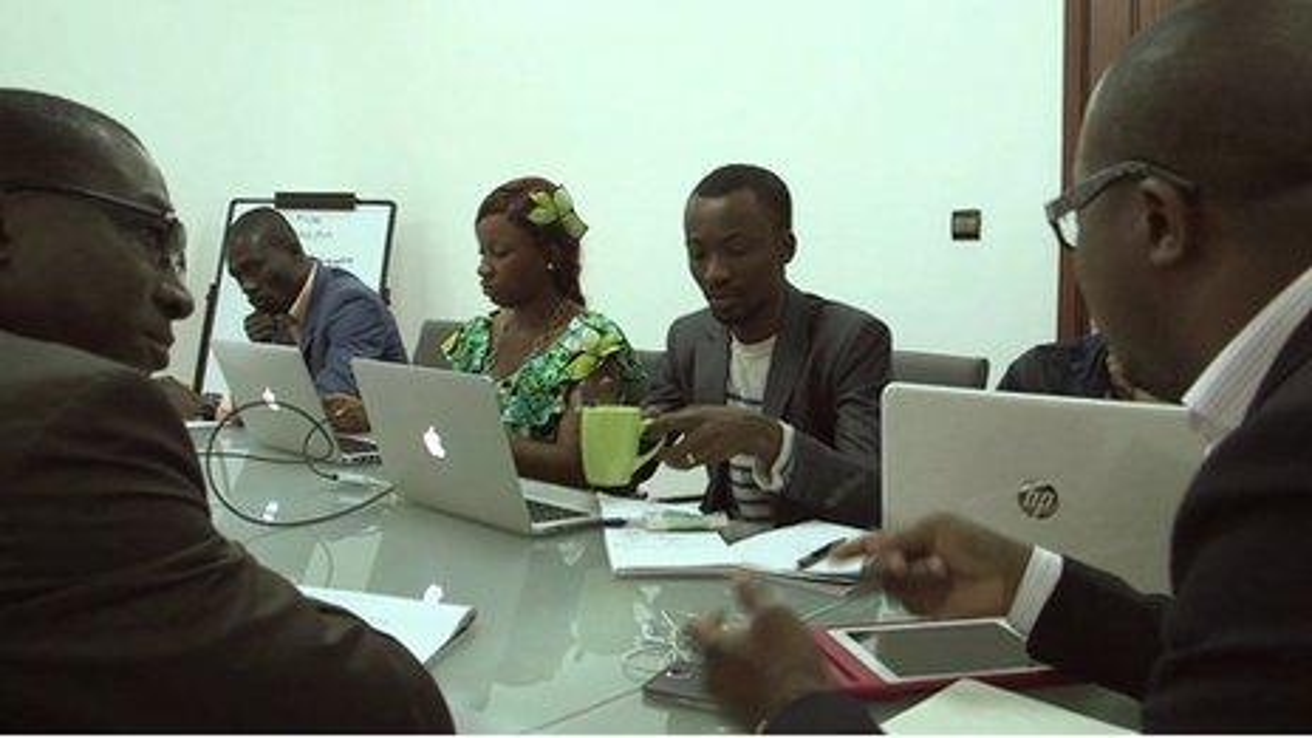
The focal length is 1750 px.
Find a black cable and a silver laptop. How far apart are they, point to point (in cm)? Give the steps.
Black cable: pixel (303, 459), depth ≈ 292.5 cm
Silver laptop: pixel (1044, 470), depth ≈ 180.5 cm
Difference across the image ≈ 99.1 cm
Depth difference = 292.5 - 180.5 = 112.0 cm
Total distance = sqrt(difference across the image^2 + depth difference^2) = sqrt(99.1^2 + 112.0^2) = 149.5 cm
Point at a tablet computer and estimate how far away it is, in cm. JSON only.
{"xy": [928, 654], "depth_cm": 167.4}
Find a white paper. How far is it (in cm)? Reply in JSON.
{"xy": [713, 547], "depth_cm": 211.1}
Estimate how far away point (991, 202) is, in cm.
381.5
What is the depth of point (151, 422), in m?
1.414
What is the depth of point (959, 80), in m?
3.838
